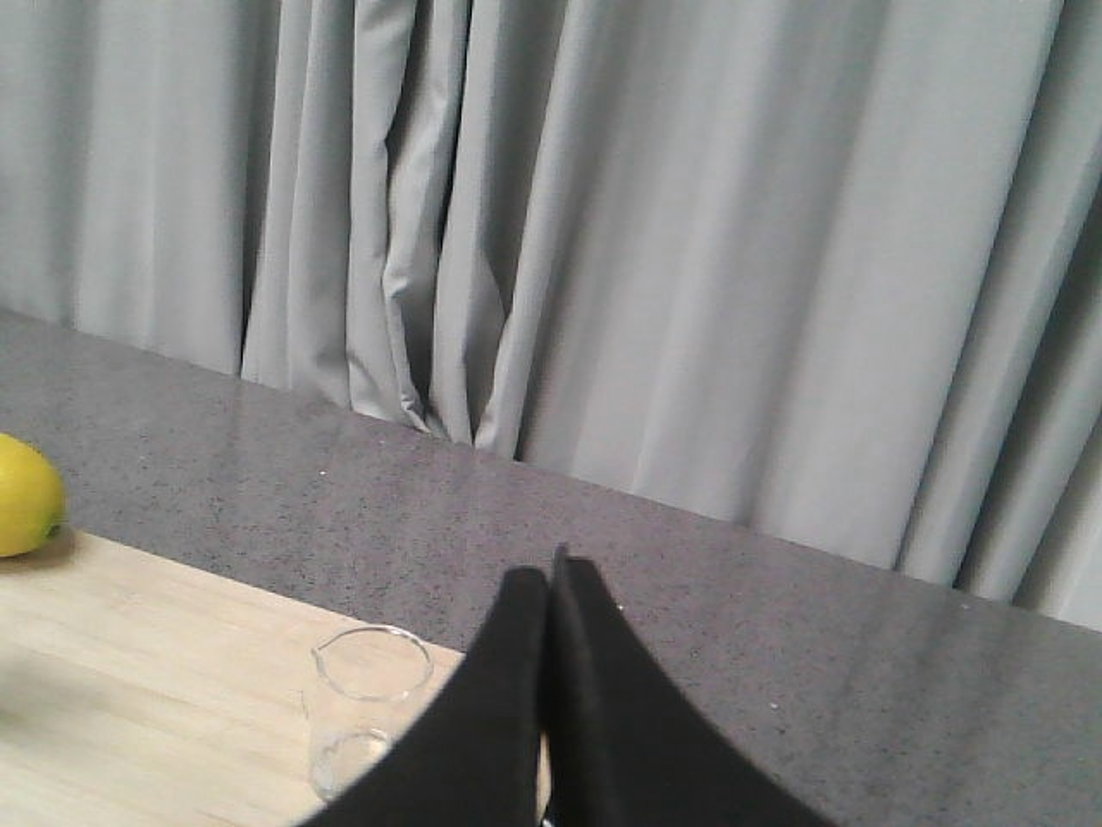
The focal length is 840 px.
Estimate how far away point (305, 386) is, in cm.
81.6
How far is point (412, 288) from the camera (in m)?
0.741
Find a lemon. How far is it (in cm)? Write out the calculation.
Location: (31, 491)
Edges: (32, 447), (32, 548)
Span in pixels = 548 - 447 = 101 px
Real span ≈ 5.7 cm
Distance = focal length * real span / span in pixels = 840 * 5.7 / 101 = 47.4 cm
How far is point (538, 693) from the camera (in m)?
0.084
